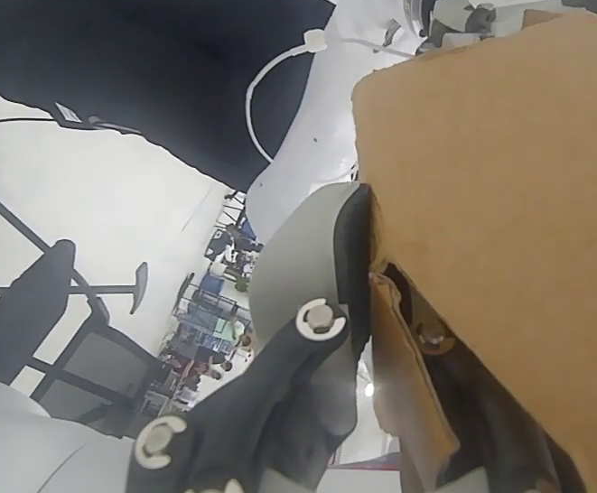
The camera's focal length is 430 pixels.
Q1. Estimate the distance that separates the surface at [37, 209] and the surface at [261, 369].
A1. 222.5cm.

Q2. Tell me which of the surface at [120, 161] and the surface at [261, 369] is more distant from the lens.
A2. The surface at [120, 161].

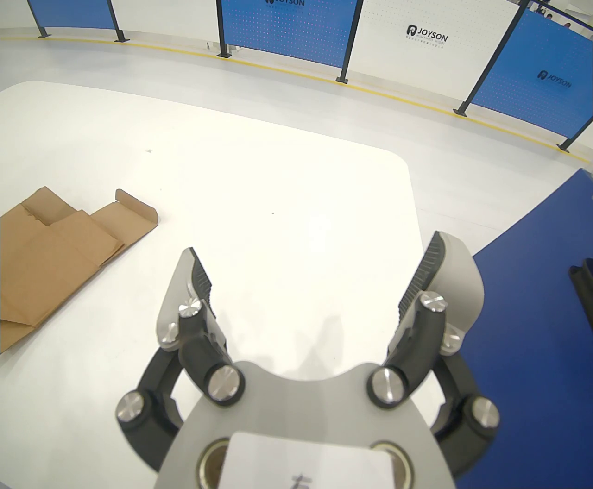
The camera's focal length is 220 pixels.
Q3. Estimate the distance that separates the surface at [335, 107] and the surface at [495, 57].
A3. 175.5cm.

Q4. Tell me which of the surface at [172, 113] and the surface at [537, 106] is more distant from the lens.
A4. The surface at [537, 106].

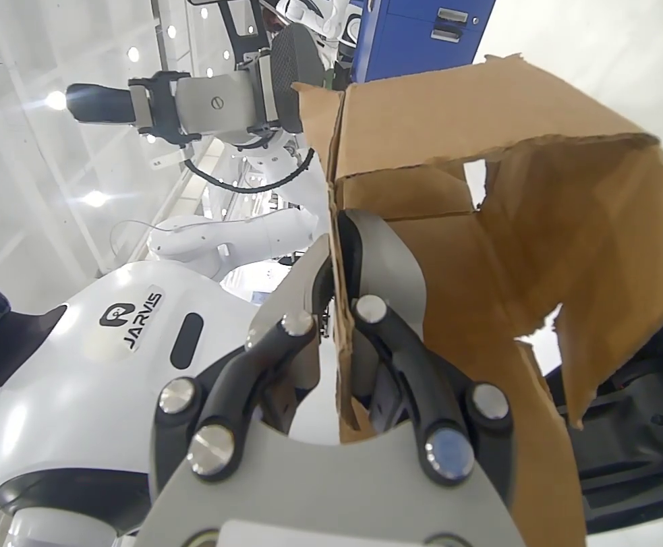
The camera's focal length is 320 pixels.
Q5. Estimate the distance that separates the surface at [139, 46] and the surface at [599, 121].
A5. 545.0cm.

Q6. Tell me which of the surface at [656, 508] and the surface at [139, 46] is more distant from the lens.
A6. The surface at [139, 46].

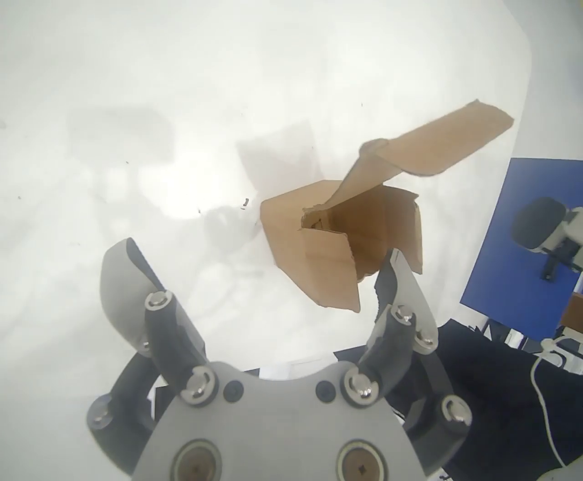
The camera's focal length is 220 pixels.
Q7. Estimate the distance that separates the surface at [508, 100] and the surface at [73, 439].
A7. 79.7cm.

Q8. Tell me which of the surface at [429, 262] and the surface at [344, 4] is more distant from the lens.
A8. The surface at [429, 262].

